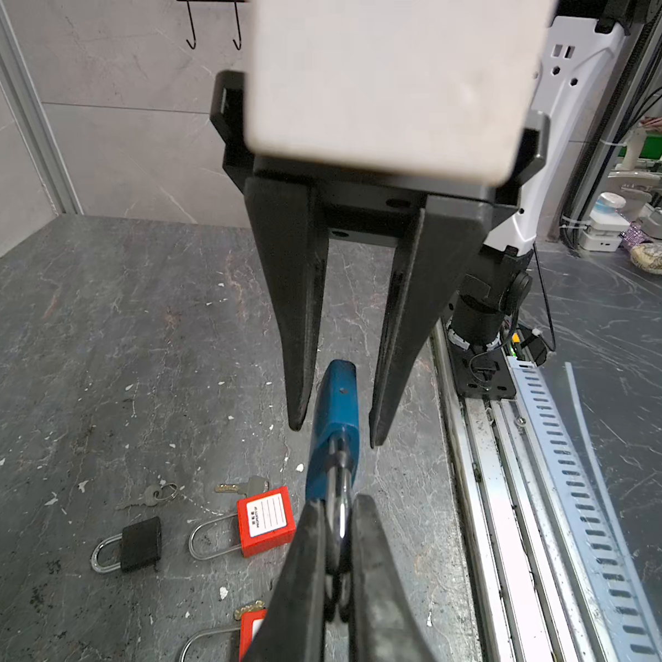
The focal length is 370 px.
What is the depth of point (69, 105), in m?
0.682
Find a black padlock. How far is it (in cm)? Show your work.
Position in the image: (140, 536)
Endpoints: (90, 561), (161, 537)
Span in the image = sqrt((161 - 90)**2 + (561 - 537)**2) = 75 px
Real span ~ 5.9 cm
Distance from the camera = focal length * real span / span in the image = 370 * 5.9 / 75 = 29.1 cm
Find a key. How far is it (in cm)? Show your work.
Position in the image: (258, 484)
Endpoints: (223, 493), (269, 481)
Span in the image = sqrt((269 - 223)**2 + (493 - 481)**2) = 48 px
Real span ~ 4.3 cm
Distance from the camera = focal length * real span / span in the image = 370 * 4.3 / 48 = 33.1 cm
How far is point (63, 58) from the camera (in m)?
0.638
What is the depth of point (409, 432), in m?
0.408
